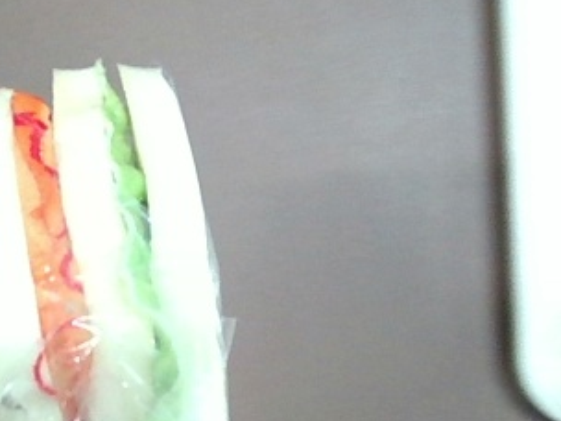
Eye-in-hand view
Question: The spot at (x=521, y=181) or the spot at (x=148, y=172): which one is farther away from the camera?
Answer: The spot at (x=521, y=181)

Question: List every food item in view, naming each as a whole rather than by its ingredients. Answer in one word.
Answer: Sandwich

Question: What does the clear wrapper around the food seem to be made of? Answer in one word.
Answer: Plastic

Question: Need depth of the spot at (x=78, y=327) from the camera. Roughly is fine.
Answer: Around 128 millimetres

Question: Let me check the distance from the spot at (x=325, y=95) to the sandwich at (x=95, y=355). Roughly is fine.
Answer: Around 219 millimetres

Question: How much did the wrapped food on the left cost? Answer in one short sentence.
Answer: The photo can't tell me its price.

